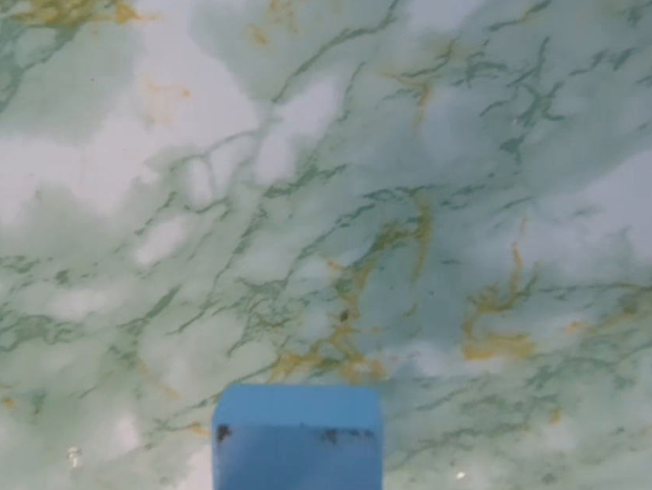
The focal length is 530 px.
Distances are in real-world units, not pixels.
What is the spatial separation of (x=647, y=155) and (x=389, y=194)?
5.8 centimetres

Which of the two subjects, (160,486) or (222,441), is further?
(160,486)

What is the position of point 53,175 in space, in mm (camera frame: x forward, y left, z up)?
(139, 75, 18)

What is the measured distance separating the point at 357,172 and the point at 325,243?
18 millimetres

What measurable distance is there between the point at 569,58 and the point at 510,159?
2.4 centimetres

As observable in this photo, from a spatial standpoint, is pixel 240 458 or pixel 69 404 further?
pixel 69 404

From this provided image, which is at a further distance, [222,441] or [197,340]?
[197,340]

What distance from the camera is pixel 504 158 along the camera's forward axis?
0.131 metres

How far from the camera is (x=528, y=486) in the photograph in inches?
5.31

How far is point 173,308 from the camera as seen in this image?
0.455 feet

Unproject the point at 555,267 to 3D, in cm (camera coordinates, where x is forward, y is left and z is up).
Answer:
(13.1, -5.4, -0.5)

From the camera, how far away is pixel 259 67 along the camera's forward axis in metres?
0.133

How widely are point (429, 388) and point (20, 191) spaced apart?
0.120 m

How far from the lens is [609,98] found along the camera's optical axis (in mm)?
128

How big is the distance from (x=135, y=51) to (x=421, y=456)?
0.122 metres

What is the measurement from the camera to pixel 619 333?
5.17 inches

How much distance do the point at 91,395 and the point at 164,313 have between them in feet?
0.104

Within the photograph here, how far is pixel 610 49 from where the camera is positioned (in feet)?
0.419

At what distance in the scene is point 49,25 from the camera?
13.6 centimetres

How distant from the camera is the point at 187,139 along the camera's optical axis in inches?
5.34

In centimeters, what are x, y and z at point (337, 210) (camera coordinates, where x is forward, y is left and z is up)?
(13.4, -0.2, 0.8)
